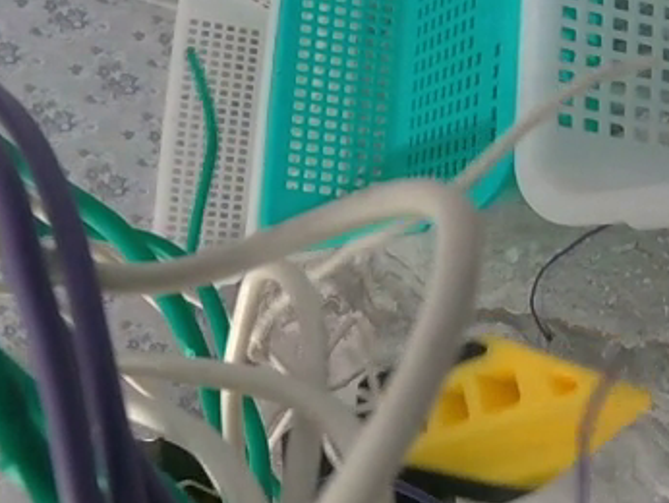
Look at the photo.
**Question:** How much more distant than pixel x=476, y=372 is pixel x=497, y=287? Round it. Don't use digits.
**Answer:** thirty-one centimetres

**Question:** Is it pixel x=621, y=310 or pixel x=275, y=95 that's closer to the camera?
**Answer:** pixel x=621, y=310

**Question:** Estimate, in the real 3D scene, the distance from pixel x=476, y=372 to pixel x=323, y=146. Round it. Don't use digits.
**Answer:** forty-two centimetres

